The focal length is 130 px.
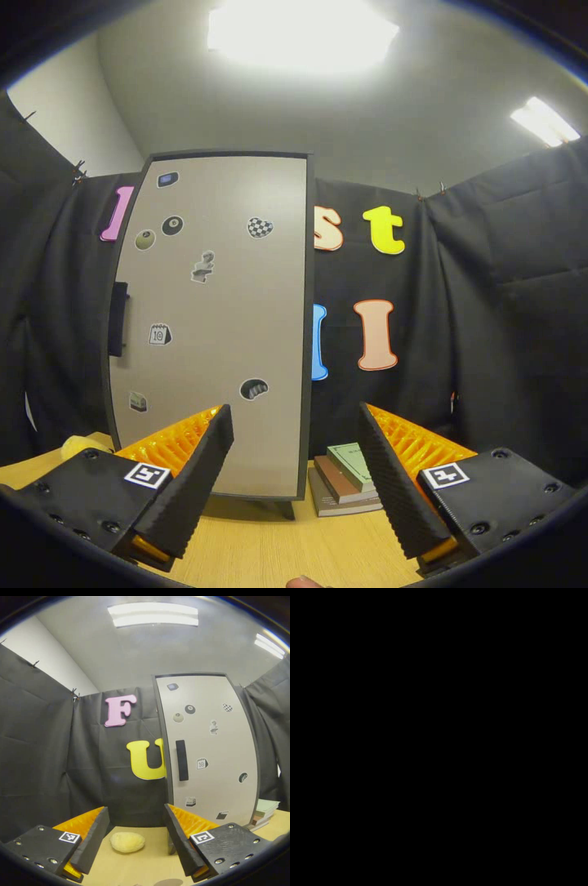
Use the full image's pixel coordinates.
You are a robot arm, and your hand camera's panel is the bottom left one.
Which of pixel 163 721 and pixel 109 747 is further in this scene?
pixel 109 747

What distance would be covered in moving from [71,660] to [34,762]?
206.9 centimetres

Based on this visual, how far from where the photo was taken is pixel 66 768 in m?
0.890

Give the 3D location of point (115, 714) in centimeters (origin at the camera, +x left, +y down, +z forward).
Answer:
(25.0, -26.0, 107.0)

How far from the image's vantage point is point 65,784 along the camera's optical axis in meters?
0.837

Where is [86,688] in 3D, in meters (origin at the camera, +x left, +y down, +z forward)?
(1.058, -1.097, 2.011)

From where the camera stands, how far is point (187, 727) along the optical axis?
44.9cm

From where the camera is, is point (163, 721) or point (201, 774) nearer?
point (201, 774)

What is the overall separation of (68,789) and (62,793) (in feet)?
0.205

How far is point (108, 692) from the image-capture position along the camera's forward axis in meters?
1.199

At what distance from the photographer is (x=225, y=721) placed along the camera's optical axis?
427 millimetres

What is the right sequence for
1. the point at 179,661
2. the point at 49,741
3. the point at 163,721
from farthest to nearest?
the point at 179,661, the point at 49,741, the point at 163,721

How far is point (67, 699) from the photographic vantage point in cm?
109.0

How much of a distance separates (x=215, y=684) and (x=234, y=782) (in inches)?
18.81

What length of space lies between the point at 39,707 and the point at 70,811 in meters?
1.007

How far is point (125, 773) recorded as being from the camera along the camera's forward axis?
0.871 metres

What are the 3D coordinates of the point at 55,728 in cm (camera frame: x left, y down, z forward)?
(75.9, -11.8, 89.5)

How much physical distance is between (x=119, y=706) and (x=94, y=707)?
0.258 metres

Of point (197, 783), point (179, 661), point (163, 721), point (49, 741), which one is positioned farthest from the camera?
point (179, 661)

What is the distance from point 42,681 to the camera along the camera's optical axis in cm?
75.4

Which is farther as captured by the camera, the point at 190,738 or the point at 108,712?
the point at 108,712

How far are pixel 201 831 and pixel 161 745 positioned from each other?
0.841 m

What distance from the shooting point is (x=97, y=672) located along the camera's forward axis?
2083 mm
